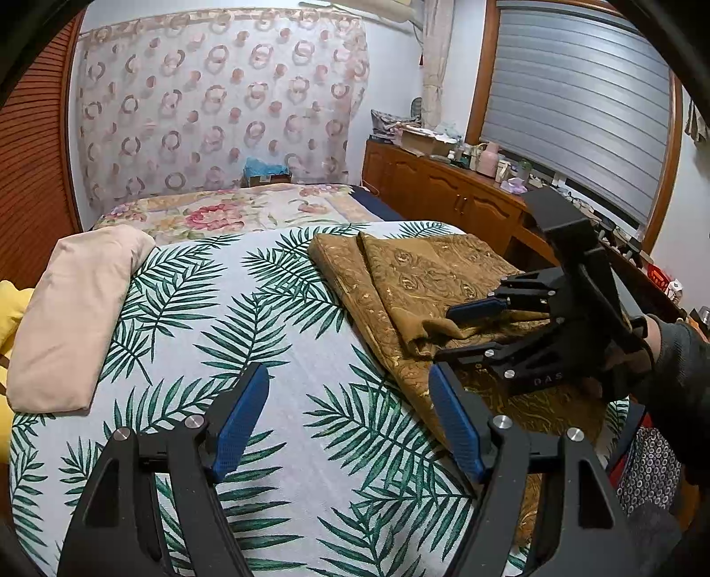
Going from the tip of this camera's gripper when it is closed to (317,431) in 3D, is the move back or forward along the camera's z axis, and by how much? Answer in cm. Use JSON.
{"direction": "forward", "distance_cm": 2.7}

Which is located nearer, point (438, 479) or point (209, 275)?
point (438, 479)

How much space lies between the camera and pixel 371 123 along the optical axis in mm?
1952

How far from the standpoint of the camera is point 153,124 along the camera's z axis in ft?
3.933

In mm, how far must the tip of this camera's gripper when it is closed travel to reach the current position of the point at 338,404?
58

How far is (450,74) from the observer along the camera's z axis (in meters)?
1.512

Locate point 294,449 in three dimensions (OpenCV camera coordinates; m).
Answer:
(-0.031, 0.089, 0.145)

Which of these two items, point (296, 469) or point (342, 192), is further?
point (342, 192)

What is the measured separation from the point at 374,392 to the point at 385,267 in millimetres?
122

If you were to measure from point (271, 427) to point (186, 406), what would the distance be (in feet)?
0.197

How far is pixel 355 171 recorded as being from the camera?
2.175m

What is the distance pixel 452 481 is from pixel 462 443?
100 millimetres

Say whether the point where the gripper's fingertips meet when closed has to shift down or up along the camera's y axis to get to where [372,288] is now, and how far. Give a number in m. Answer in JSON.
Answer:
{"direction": "up", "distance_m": 0.045}

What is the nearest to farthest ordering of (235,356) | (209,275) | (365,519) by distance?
(365,519), (235,356), (209,275)

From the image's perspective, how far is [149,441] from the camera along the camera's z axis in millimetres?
62

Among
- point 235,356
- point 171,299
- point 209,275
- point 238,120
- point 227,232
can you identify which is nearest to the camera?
point 235,356

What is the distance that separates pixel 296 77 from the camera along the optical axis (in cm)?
145.3

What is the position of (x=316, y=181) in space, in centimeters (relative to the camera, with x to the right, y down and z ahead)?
(-24.5, -93.1, 203.6)

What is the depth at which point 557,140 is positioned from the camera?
42.84 inches

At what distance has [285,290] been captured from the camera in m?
0.260

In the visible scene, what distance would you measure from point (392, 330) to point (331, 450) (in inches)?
3.99

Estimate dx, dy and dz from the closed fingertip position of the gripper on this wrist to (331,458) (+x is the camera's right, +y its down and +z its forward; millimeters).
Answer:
(-10, 60, 15)

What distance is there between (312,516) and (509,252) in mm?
1461

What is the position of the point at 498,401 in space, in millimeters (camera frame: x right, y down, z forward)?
(107, 72, 164)

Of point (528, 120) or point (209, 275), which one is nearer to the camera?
point (209, 275)

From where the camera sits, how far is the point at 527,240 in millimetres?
1110

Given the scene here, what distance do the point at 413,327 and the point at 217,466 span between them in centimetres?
16.4
